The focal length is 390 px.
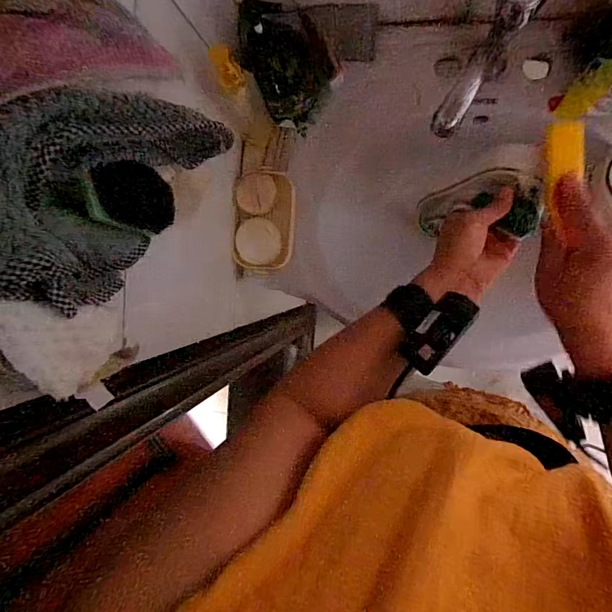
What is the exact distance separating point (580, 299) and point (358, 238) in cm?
29.4

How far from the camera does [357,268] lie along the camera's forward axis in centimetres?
56.7

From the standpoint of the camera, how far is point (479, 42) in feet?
1.51

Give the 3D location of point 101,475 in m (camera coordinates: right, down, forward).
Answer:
(-0.176, 0.146, 0.339)

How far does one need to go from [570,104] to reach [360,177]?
25.4 cm

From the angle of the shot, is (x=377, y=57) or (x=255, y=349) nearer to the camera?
(x=377, y=57)

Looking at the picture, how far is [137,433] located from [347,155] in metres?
0.42

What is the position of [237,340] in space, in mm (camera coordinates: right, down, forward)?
(-105, 52, 600)

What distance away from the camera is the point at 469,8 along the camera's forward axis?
440 mm

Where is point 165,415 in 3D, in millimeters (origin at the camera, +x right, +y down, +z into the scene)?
(-156, 122, 438)

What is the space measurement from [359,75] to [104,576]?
60.2cm

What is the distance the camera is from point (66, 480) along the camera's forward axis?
301 millimetres

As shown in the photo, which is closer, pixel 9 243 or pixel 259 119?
pixel 9 243

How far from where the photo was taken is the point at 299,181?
1.750 ft

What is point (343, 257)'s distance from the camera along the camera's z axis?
1.840ft

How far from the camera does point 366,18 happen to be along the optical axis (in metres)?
0.46

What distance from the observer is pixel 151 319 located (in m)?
0.38

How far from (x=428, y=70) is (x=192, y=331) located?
43.2cm

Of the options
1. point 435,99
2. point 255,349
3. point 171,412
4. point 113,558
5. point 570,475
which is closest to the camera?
point 570,475

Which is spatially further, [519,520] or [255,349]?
[255,349]

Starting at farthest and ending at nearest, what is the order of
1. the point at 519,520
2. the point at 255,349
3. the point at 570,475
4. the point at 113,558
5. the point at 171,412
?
the point at 255,349 → the point at 171,412 → the point at 113,558 → the point at 570,475 → the point at 519,520

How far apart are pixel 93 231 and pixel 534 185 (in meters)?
0.38

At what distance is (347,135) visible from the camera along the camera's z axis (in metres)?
0.53
